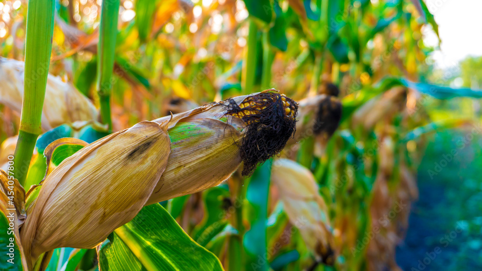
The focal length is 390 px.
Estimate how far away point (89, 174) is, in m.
0.276
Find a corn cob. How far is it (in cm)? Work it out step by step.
Pixel: (152, 167)
Edges: (23, 227), (295, 104)
Size in the image = √((295 − 23)² + (227 − 104)²) = 299 px
Actual size ≈ 21.7 cm
Distance = focal length × actual size ÷ size in the image = 390 × 21.7 ÷ 299 = 28.3 cm
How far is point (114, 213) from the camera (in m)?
0.281
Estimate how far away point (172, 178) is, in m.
0.285
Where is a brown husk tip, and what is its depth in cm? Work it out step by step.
Pixel: (263, 126)
Edges: (247, 175), (275, 93)
Size in the image = √((275 − 247)² + (175 − 93)²) = 87 px
Actual size ≈ 6.7 cm
Distance = focal length × actual size ÷ size in the image = 390 × 6.7 ÷ 87 = 30.0 cm
